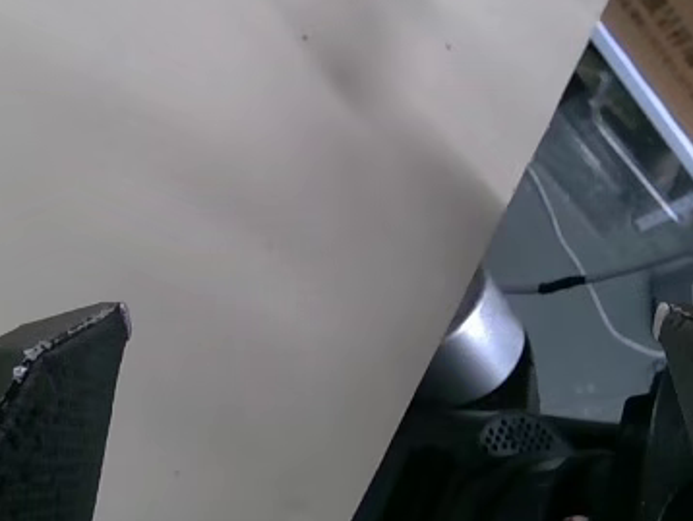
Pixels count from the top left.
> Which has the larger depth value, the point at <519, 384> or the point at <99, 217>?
point at <519, 384>
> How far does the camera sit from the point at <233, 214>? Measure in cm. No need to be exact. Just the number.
14
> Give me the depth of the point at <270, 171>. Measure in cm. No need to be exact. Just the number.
15
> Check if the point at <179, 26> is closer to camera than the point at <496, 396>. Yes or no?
yes
